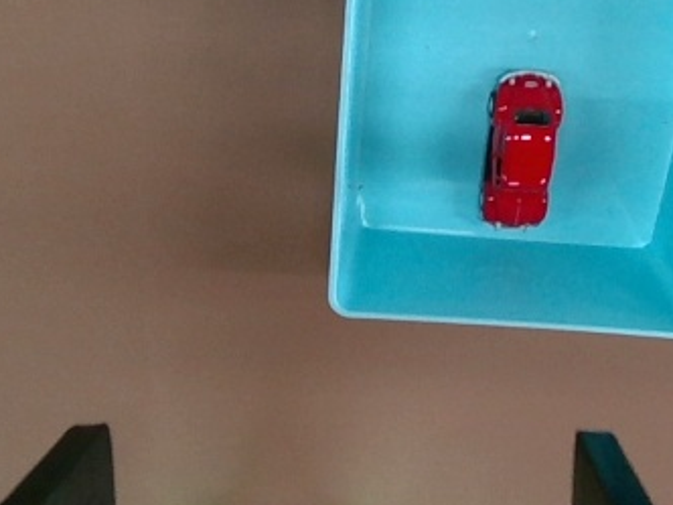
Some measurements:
[request] The toy located at (x=526, y=106) left of the gripper? True or false?
[reply] False
[request] Would the jaws have to travel up or down in the wrist-cam image to be aimed directly at the toy located at (x=526, y=106)?
[reply] Up
[request] Is the toy located at (x=526, y=106) beyond where the jaws end up after a 670 millimeters advance along their pointing direction? True or false?
[reply] False
